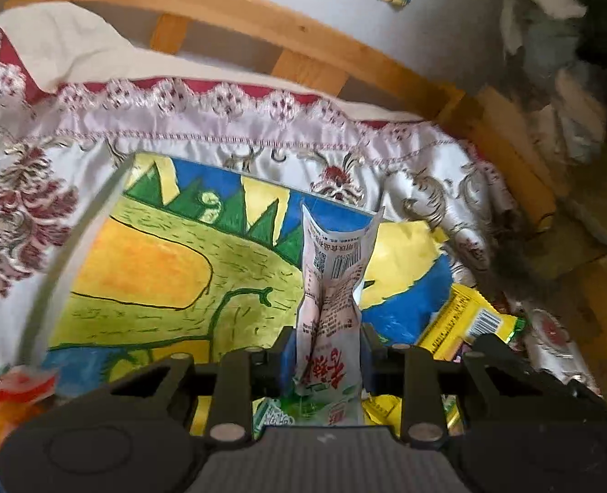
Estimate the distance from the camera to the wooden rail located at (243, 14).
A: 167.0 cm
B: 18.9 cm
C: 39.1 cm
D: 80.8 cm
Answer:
C: 39.1 cm
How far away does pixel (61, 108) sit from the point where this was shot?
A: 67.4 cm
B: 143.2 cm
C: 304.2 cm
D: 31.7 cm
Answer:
D: 31.7 cm
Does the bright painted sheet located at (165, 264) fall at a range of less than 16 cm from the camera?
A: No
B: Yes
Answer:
A: No
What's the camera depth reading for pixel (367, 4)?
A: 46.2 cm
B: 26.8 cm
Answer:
A: 46.2 cm
